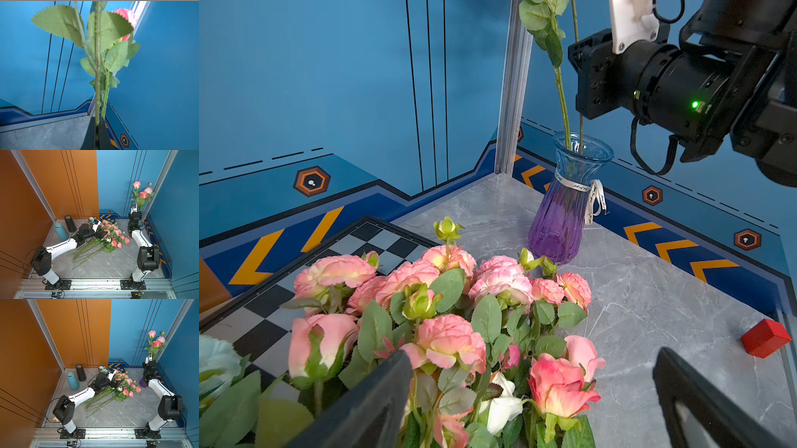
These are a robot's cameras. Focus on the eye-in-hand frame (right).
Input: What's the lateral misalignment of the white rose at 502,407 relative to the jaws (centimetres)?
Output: 3.3 centimetres to the left
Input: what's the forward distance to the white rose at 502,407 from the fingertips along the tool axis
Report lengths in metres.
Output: 0.083 metres
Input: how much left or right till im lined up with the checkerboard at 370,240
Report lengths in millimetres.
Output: 267 millimetres to the left
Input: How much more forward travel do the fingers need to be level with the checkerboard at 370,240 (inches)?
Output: 11.4 inches
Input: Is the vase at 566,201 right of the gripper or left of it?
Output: right
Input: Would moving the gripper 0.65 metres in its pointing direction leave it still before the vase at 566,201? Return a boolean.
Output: false
